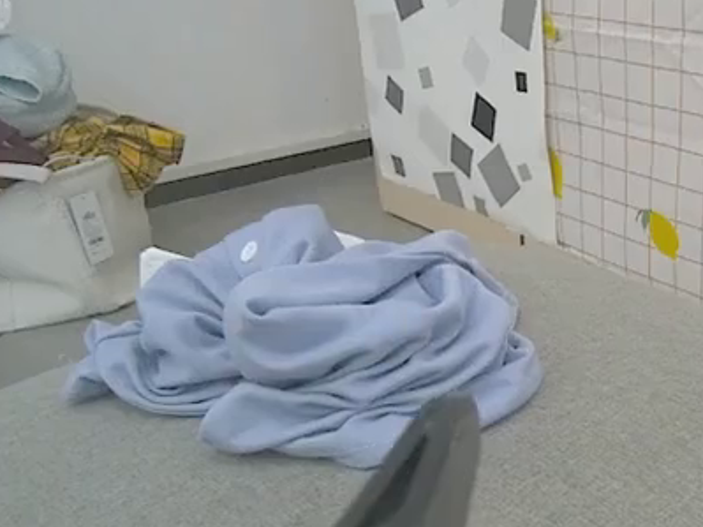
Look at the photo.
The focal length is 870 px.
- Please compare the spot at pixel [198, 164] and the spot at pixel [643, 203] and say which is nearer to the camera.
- The closer one is the spot at pixel [643, 203].
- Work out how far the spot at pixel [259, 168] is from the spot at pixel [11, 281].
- About 0.74 m, straight-line.
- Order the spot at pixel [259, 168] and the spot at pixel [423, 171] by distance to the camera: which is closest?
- The spot at pixel [423, 171] is closer to the camera.
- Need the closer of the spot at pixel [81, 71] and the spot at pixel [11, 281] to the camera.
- The nearer one is the spot at pixel [11, 281].
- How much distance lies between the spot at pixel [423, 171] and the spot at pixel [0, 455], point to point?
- approx 1.26 m
